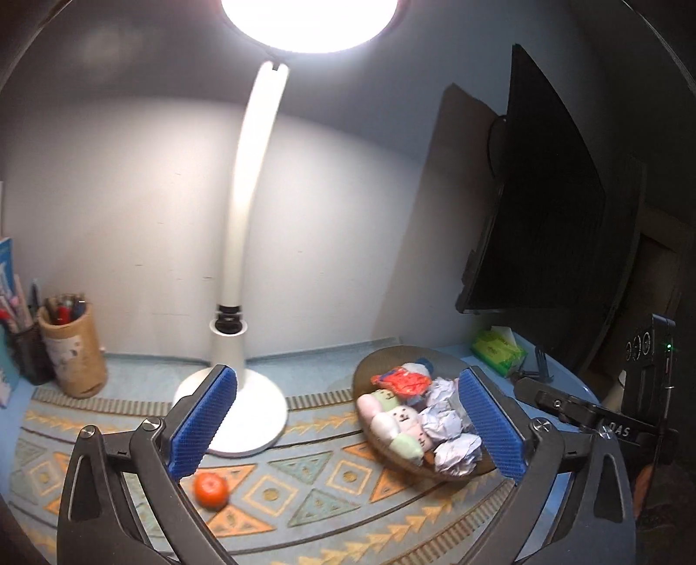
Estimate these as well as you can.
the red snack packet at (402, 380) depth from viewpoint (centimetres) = 34.0
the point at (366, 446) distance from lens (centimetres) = 32.2
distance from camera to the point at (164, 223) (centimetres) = 27.8
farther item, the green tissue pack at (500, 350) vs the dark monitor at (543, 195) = green tissue pack
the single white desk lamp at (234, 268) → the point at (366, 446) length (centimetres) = 28.5
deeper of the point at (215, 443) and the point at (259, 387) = point at (259, 387)
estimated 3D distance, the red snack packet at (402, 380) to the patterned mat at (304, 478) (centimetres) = 18.1
